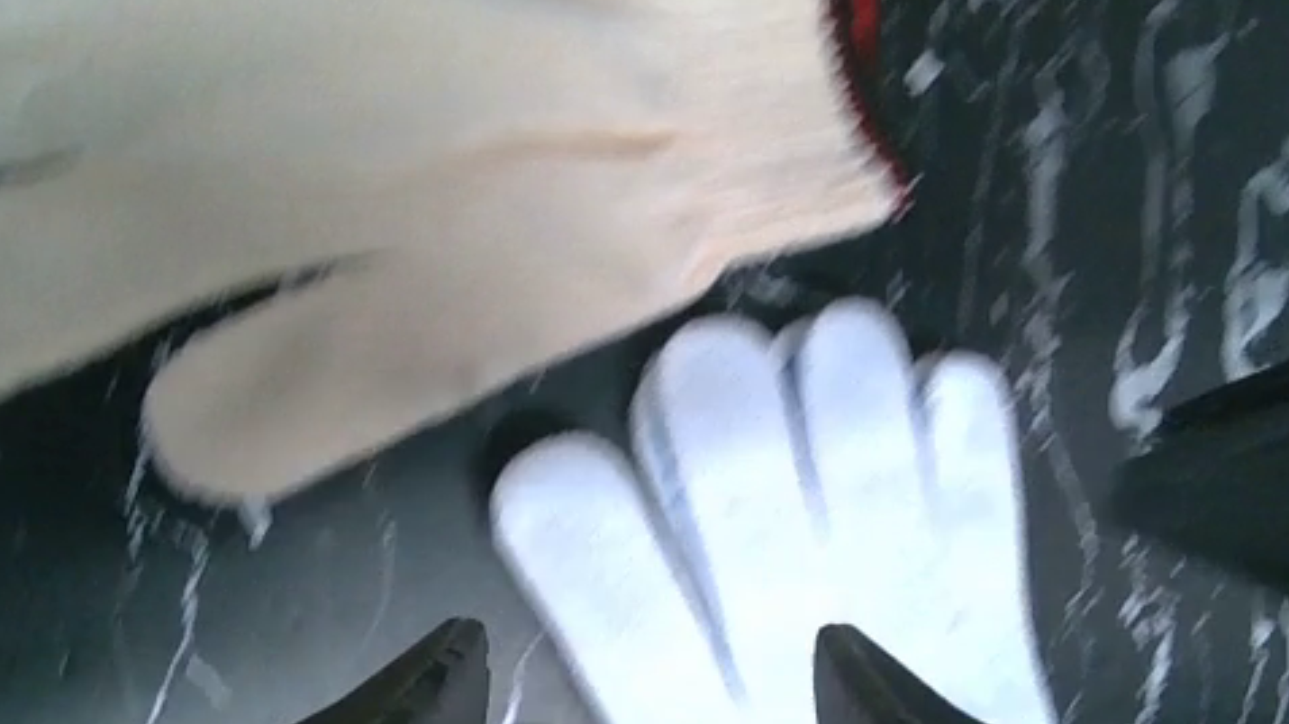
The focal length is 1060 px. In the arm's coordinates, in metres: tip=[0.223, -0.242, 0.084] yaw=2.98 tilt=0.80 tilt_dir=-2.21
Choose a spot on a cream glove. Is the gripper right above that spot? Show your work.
Cream glove: at (522, 85)
Going straight down, the gripper lands at: (516, 554)
Error right in the image ≈ 0.002 m
Error up in the image ≈ 0.086 m
Image right, in the arm's axes = (cos(yaw), sin(yaw)) = (cos(2.98), sin(2.98)) = (-0.987, 0.161)
Image up, in the arm's axes = (-sin(yaw), cos(yaw)) = (-0.161, -0.987)
Move = error right × image right + error up × image up = 0.002 × (-0.987, 0.161) + 0.086 × (-0.161, -0.987) = (-0.016, -0.085) m
Target = tip + move = (0.223, -0.242) + (-0.016, -0.085) = (0.207, -0.327) m
Length of the move = √((-0.016)² + (-0.085)²) = 0.086 m
Lined up (within 0.02 m)? 0.086 ≥ 0.02, so no
